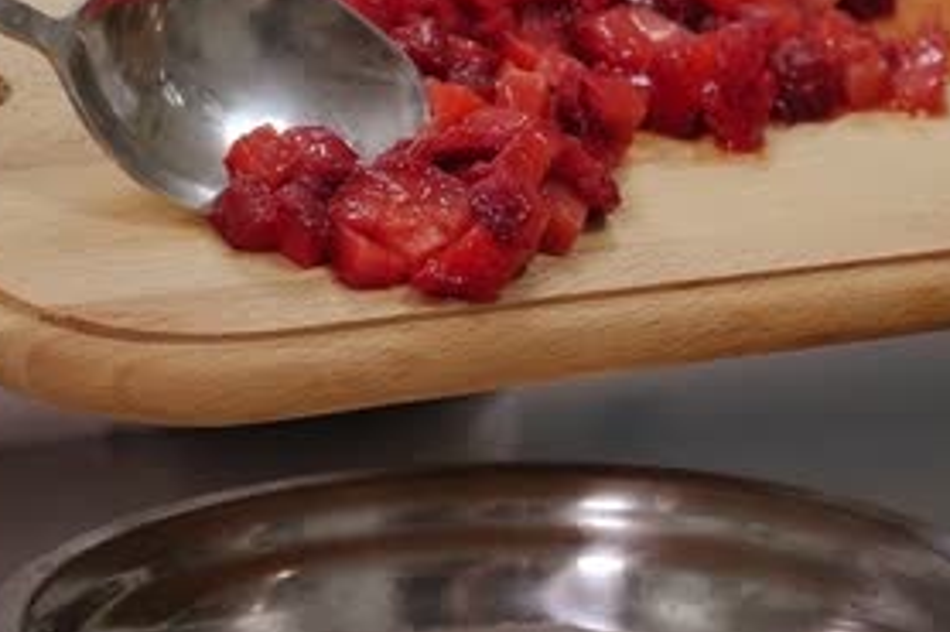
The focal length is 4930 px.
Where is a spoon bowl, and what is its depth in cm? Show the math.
Position in the image: (230, 70)
Edge pixels: (63, 63), (418, 76)
Apparent size = sqrt((418 - 63)**2 + (76 - 63)**2) = 355 px
Real size ~ 8.1 cm
Depth = focal length * real size / apparent size = 4930 * 8.1 / 355 = 112.5 cm
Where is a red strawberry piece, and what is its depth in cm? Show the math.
Position in the image: (404, 210)
Edge pixels: (333, 203), (469, 216)
Apparent size = sqrt((469 - 333)**2 + (216 - 203)**2) = 137 px
Real size ~ 3.0 cm
Depth = focal length * real size / apparent size = 4930 * 3.0 / 137 = 108.0 cm
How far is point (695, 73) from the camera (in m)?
1.145
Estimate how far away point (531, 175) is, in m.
1.071
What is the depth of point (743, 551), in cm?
102.9
